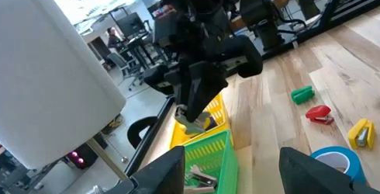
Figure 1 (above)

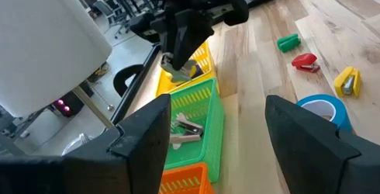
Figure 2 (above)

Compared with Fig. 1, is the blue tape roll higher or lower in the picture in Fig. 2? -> Higher.
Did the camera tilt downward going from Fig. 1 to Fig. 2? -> Yes.
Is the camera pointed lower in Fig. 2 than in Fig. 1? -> Yes.
